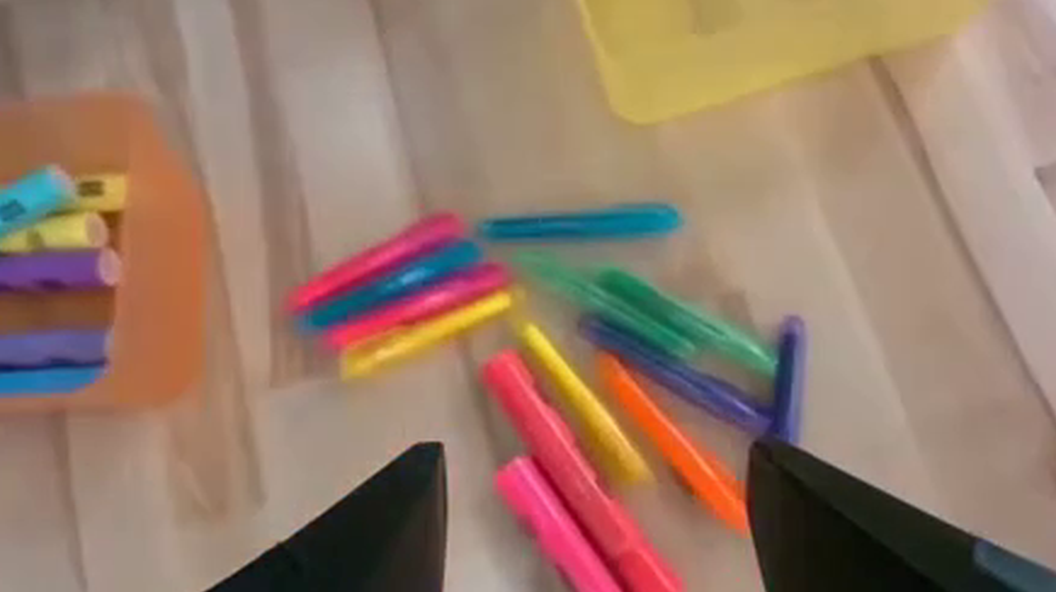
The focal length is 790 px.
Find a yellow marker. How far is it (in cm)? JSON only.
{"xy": [629, 471], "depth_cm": 31.6}
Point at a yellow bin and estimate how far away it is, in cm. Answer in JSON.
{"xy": [753, 35], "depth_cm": 30.6}
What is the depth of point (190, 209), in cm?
36.0
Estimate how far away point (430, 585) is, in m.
0.091
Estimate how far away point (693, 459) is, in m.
0.313
